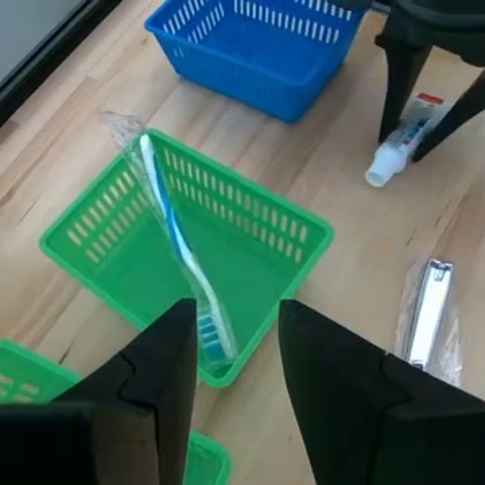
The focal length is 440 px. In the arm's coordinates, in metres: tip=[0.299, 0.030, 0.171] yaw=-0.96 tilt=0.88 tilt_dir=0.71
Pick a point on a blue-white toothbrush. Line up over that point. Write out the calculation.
Blue-white toothbrush: at (174, 236)
Where the gripper would land: (255, 426)
Offset right in the image ≈ -0.044 m
Offset up in the image ≈ 0.110 m
Image right, in the arm's axes = (cos(yaw), sin(yaw)) = (cos(-0.96), sin(-0.96)) = (0.574, -0.819)
Image up, in the arm's axes = (-sin(yaw), cos(yaw)) = (0.819, 0.574)
Move = offset right × image right + offset up × image up = -0.044 × (0.574, -0.819) + 0.110 × (0.819, 0.574) = (0.065, 0.099) m
Goal = tip + move = (0.299, 0.030) + (0.065, 0.099) = (0.364, 0.129) m
Distance to move = √(0.065² + 0.099²) = 0.118 m
Lined up already (within 0.02 m)? 0.118 ≥ 0.02, so no
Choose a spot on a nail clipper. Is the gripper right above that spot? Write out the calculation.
Nail clipper: at (429, 317)
Where the gripper would land: (255, 426)
Offset right in the image ≈ 0.110 m
Offset up in the image ≈ 0.058 m
Image right, in the arm's axes = (cos(yaw), sin(yaw)) = (cos(-0.96), sin(-0.96)) = (0.574, -0.819)
Image up, in the arm's axes = (-sin(yaw), cos(yaw)) = (0.819, 0.574)
Move = offset right × image right + offset up × image up = 0.110 × (0.574, -0.819) + 0.058 × (0.819, 0.574) = (0.111, -0.057) m
Goal = tip + move = (0.299, 0.030) + (0.111, -0.057) = (0.410, -0.027) m
Distance to move = √(0.111² + (-0.057)²) = 0.125 m
Lined up (within 0.02 m)? 0.125 ≥ 0.02, so no
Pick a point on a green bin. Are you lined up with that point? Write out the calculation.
Green bin: at (305, 227)
Where the gripper would land: (255, 426)
Offset right in the image ≈ 0.037 m
Offset up in the image ≈ 0.102 m
Image right, in the arm's axes = (cos(yaw), sin(yaw)) = (cos(-0.96), sin(-0.96)) = (0.574, -0.819)
Image up, in the arm's axes = (-sin(yaw), cos(yaw)) = (0.819, 0.574)
Move = offset right × image right + offset up × image up = 0.037 × (0.574, -0.819) + 0.102 × (0.819, 0.574) = (0.105, 0.028) m
Goal = tip + move = (0.299, 0.030) + (0.105, 0.028) = (0.404, 0.058) m
Distance to move = √(0.105² + 0.028²) = 0.109 m
Lined up (within 0.02 m)? 0.109 ≥ 0.02, so no
